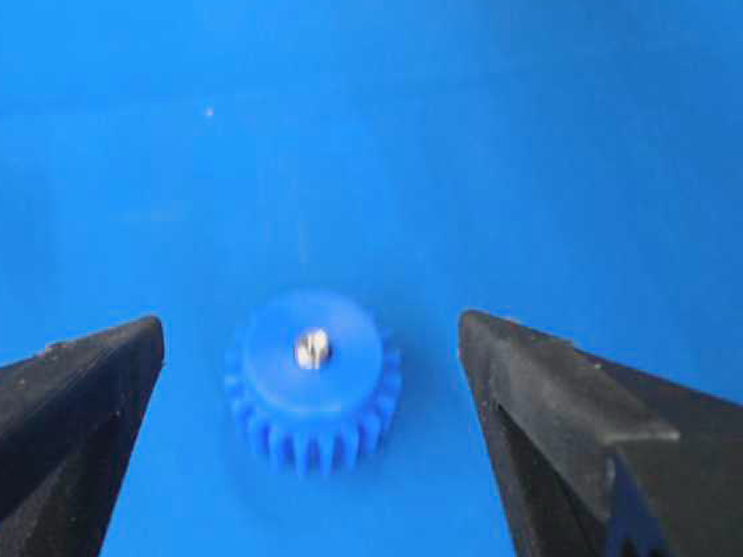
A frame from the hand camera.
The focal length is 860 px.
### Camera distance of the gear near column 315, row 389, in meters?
roughly 0.288 m

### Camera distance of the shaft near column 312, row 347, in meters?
roughly 0.293 m

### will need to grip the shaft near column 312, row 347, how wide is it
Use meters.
roughly 0.012 m

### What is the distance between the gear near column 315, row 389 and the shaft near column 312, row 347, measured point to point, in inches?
roughly 0.6 in

